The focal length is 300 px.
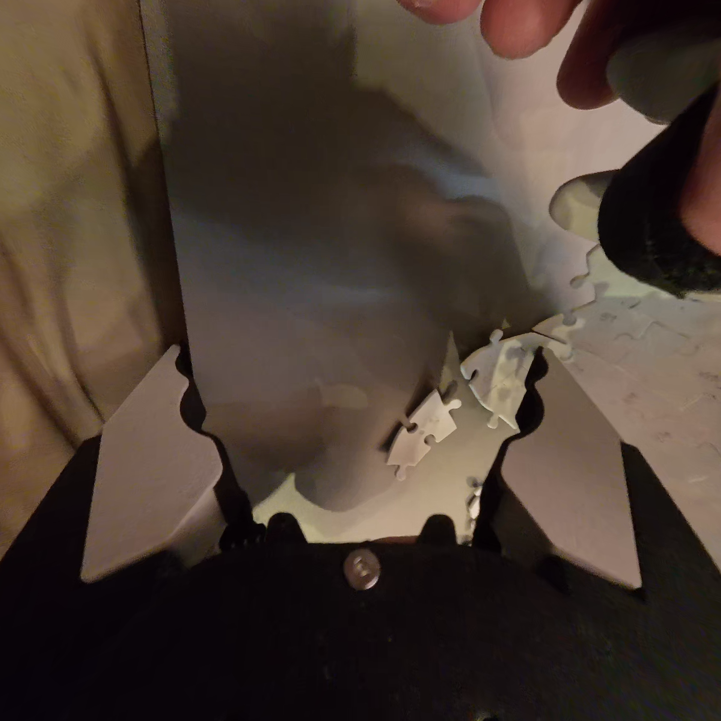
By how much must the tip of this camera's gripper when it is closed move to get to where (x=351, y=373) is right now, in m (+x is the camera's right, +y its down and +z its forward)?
(-0.004, 0.020, -0.029)

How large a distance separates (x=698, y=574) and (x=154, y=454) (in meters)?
0.111

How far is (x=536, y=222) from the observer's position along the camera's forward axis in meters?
0.122

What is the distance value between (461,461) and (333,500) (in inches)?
2.64

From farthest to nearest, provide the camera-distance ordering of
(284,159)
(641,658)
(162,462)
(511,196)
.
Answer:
(511,196)
(284,159)
(162,462)
(641,658)

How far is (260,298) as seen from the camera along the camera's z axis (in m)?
0.105

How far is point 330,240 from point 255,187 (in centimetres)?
2.7

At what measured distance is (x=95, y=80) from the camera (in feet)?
0.288

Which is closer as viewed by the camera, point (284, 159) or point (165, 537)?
point (165, 537)

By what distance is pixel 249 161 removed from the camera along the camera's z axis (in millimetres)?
91

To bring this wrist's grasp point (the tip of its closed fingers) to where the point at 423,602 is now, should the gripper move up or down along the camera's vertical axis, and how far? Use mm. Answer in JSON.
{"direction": "down", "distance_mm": 52}

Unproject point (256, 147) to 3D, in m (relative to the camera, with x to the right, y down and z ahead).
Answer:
(-0.031, -0.064, 0.091)

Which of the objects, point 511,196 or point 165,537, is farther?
point 511,196

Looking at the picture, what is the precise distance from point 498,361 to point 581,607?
0.317 feet

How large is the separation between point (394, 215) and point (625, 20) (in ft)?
0.219

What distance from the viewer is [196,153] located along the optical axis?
87 mm

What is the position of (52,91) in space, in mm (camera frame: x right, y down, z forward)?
(-86, -76, 85)

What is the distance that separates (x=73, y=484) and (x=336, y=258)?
0.304 feet

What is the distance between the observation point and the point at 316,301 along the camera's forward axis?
0.362 ft

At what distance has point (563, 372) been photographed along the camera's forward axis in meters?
0.103

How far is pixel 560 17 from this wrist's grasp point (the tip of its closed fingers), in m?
0.114

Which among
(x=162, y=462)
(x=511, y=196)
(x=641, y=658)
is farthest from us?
(x=511, y=196)

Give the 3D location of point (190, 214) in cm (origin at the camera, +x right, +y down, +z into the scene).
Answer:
(-5.1, -4.4, 9.2)

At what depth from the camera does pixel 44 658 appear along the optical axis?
4.3 cm

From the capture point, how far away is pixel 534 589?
1.87 inches

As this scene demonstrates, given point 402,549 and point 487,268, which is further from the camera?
point 487,268

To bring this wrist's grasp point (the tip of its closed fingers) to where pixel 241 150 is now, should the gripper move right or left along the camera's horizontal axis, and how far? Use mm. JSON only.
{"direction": "left", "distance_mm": 36}
